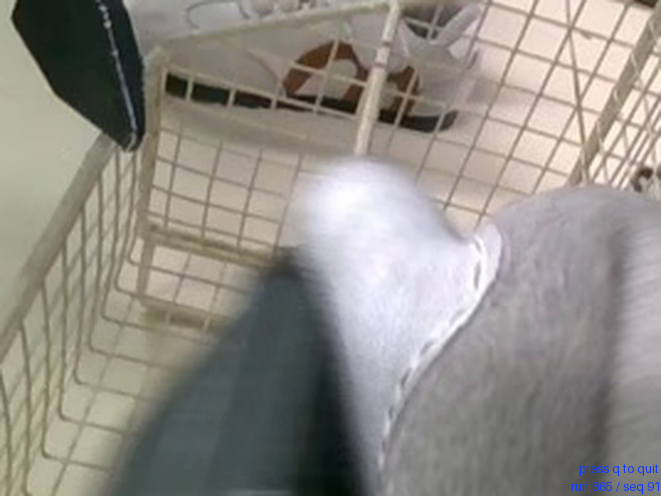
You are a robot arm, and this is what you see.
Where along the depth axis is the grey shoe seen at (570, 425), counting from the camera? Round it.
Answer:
6 cm
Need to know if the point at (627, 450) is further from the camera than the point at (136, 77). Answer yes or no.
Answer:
no
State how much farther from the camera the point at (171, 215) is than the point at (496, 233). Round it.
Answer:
32 cm
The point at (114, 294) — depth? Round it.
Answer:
37 cm
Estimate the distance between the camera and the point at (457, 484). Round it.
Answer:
6 cm
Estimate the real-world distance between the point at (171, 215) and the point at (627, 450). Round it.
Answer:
34 cm
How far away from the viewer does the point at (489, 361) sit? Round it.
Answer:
6 cm
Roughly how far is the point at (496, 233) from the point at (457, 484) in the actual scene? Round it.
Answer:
2 cm
